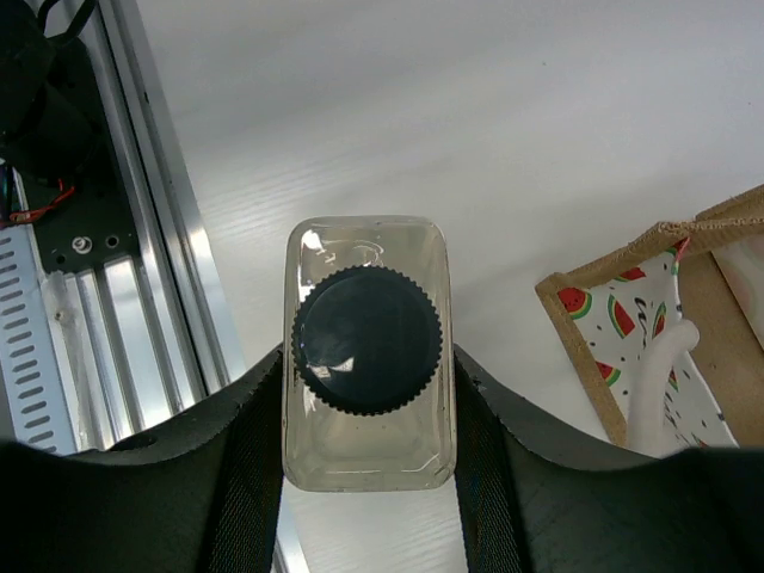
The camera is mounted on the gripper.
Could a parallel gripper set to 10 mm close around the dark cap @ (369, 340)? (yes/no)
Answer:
No
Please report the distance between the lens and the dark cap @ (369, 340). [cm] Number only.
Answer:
10.2
